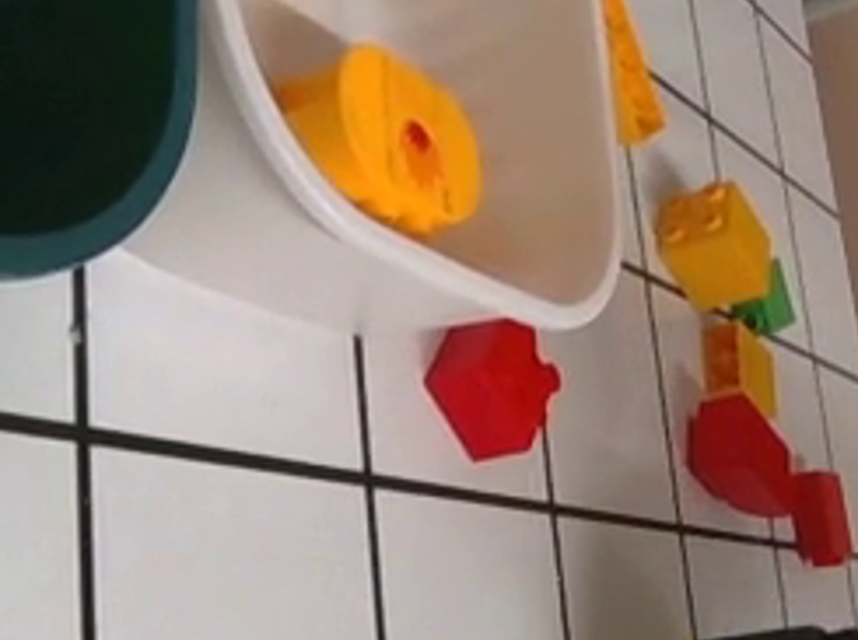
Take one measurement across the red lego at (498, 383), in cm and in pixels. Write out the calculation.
Actual span ≈ 3.3 cm
Endpoints: (445, 418), (539, 358)
Apparent span = √((539 − 445)² + (418 − 358)²) = 112 px
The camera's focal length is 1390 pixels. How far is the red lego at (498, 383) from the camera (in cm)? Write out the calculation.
Depth = focal length × actual span ÷ apparent span = 1390 × 3.3 ÷ 112 = 41.0 cm
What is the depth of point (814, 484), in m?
0.629
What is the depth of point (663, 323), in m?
0.551
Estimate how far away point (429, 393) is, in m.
0.395
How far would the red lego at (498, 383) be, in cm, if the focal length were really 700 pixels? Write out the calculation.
Depth = focal length × actual span ÷ apparent span = 700 × 3.3 ÷ 112 = 20.6 cm
